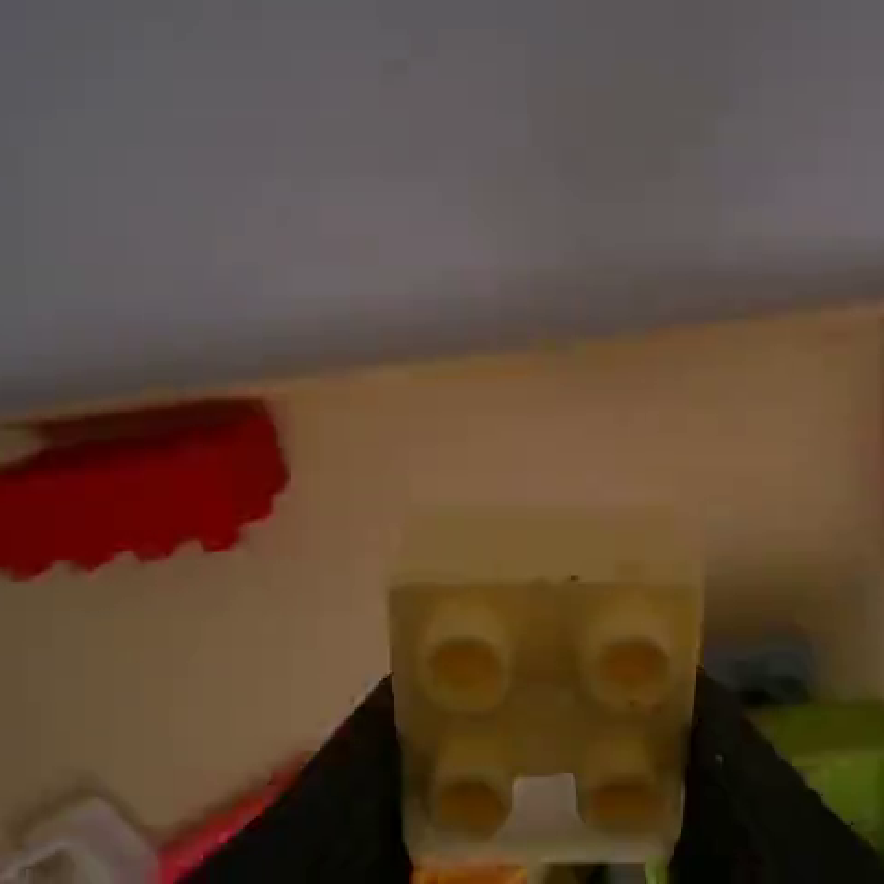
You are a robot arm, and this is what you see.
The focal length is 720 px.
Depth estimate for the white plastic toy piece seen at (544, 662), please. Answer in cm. 7.6 centimeters
